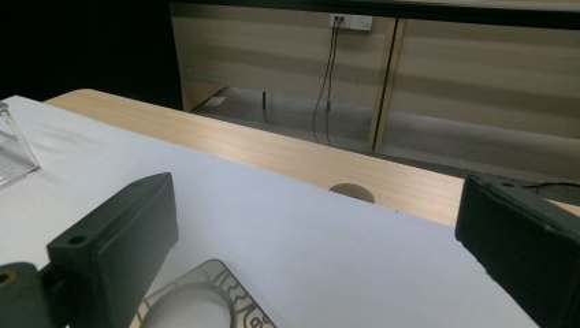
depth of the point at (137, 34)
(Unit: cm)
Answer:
107.2 centimeters
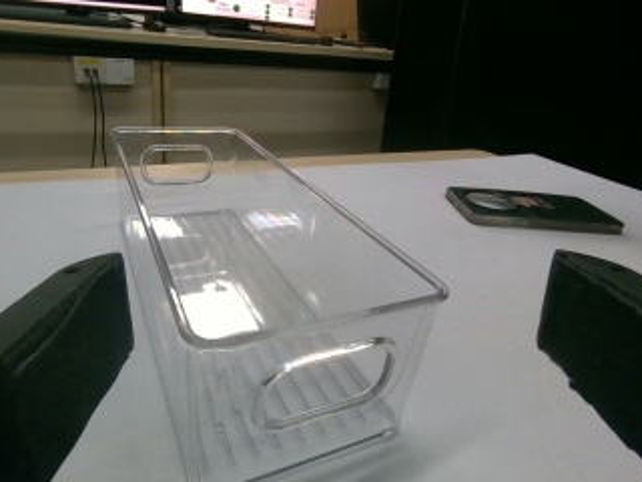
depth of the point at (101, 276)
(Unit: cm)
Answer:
7.8 centimeters
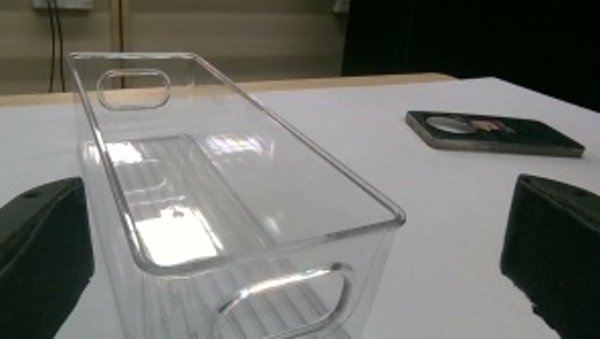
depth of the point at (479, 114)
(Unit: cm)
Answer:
55.4 centimeters
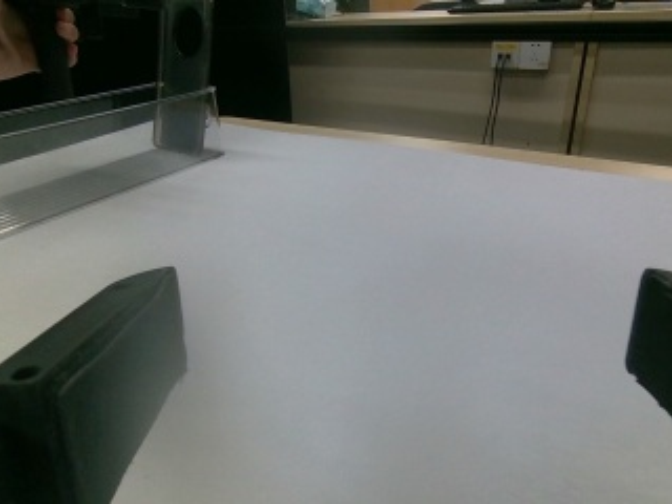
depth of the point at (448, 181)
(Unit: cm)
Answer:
39.8 centimeters
